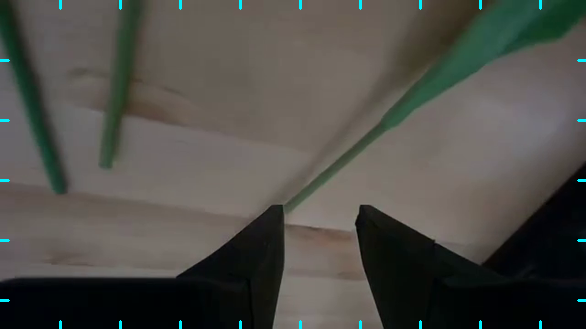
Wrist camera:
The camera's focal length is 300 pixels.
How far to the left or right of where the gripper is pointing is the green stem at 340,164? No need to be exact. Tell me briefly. Close to 1 cm right.
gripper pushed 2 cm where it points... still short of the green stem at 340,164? yes
